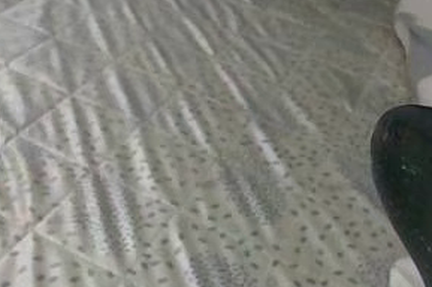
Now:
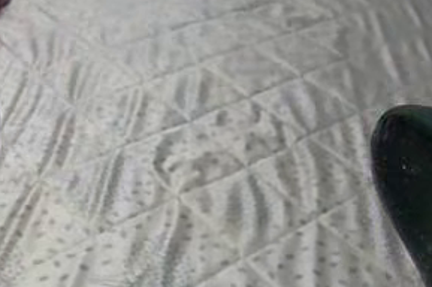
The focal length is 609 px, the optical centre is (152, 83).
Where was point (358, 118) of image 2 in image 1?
[68, 102]
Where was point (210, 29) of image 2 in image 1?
out of view
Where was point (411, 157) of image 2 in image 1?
on the gripper
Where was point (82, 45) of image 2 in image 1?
out of view
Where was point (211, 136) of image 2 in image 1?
out of view
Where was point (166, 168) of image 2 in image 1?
out of view
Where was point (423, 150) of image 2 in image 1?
on the gripper
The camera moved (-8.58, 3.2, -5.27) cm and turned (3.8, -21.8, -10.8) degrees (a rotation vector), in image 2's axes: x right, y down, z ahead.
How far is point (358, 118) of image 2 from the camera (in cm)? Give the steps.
Same point in image 1: (68, 102)
Lens distortion: small
With the camera's turn undone = (68, 102) rotated by (-3.8, 21.8, 10.8) degrees = (296, 149)
Parallax in x = 296 - 358 = -62 px
Pixels from centre = 296 - 152 = 144 px
Depth = (focal length * move right - pixels from centre * move ahead) / parallax = (609 * (-8.58) - 144 * (-5.27)) / (-62) = (-5225.22 - (-758.88)) / (-62) = -4466.34 / (-62) = 72.0 cm
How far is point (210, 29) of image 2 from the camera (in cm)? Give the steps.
Same point in image 1: out of view, so can't triangulate
Estimated depth: about 88.5 cm
